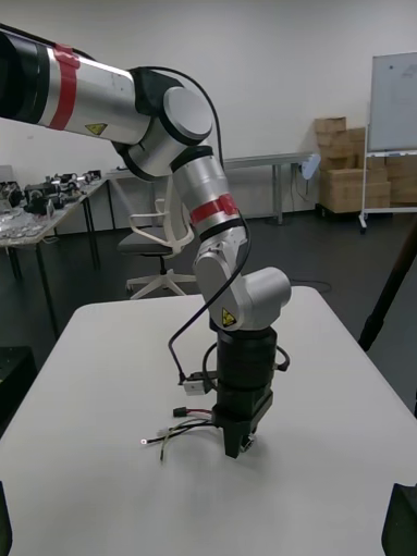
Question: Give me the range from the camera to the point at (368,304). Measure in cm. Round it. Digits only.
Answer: 292

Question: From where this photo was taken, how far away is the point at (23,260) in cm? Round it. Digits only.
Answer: 422

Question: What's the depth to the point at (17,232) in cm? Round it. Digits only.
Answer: 247

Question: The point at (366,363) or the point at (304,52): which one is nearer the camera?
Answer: point at (366,363)

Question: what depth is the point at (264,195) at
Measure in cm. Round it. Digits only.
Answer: 516

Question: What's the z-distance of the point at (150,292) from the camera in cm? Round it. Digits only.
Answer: 320

